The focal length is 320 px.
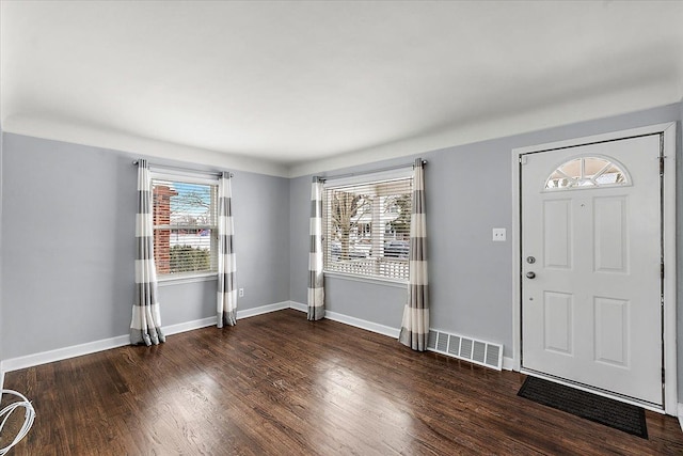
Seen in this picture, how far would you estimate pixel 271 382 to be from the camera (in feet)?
9.22

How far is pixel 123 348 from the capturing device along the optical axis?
11.8ft

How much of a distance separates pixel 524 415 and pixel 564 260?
4.49 feet

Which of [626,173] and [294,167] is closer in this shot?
[626,173]

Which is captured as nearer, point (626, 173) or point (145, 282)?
point (626, 173)

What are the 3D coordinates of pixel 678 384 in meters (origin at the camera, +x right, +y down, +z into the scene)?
(2.45, 1.14, 2.29)

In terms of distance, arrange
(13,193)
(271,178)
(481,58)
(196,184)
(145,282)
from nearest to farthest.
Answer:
(481,58)
(13,193)
(145,282)
(196,184)
(271,178)

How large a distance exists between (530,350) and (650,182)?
5.63 feet

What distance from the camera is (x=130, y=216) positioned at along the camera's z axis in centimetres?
378

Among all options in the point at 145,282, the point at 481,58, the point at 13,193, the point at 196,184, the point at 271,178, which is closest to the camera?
the point at 481,58

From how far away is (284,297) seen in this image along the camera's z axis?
5.43 m

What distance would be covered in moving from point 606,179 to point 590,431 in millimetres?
1919

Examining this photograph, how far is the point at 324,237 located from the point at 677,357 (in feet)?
12.8

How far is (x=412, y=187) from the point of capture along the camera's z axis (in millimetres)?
3879

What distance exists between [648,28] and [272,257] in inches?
189

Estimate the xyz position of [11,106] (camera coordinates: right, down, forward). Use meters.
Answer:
(-2.92, -1.08, 2.79)

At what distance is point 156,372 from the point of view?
3.02 meters

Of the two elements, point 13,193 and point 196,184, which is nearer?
point 13,193

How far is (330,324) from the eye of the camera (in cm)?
457

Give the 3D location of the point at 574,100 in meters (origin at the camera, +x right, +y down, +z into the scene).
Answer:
(2.00, -1.09, 2.71)

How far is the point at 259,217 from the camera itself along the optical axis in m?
5.09

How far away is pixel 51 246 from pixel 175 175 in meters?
1.49

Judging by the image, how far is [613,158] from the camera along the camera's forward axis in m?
2.59
